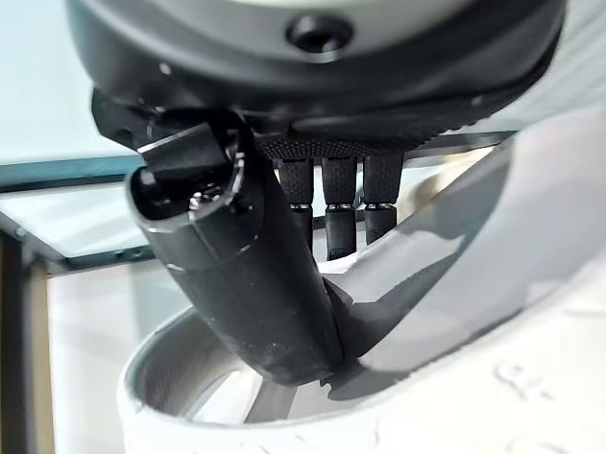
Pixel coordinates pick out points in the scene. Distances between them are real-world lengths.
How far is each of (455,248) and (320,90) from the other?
85 mm

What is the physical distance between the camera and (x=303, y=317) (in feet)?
0.24

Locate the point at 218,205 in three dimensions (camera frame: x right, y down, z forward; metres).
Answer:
(-0.015, -0.004, 0.052)

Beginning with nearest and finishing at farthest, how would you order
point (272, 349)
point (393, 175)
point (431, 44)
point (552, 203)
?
point (431, 44)
point (272, 349)
point (552, 203)
point (393, 175)

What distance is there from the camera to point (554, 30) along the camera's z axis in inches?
2.09

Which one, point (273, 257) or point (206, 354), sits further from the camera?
point (206, 354)

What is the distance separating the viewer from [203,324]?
102mm

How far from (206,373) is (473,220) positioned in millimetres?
116

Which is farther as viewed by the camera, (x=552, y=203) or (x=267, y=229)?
(x=552, y=203)

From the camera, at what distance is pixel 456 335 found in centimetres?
8.7

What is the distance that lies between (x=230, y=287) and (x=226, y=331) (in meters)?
0.02

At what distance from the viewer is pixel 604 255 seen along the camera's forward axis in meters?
0.06

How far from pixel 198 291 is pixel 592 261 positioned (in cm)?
9.1

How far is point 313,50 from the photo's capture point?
4.6 centimetres

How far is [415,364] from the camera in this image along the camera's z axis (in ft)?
0.28

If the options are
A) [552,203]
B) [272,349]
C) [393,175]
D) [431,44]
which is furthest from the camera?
[393,175]

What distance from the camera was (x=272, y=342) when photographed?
0.07 meters

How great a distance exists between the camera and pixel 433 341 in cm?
8.8

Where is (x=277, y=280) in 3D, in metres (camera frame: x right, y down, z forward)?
(-0.006, 0.012, 0.065)

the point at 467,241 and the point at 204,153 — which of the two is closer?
the point at 204,153

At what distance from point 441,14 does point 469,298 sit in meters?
0.08

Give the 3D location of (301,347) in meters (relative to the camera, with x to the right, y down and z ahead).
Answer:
(-0.001, 0.033, 0.077)

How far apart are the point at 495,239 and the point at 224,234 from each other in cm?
9.4
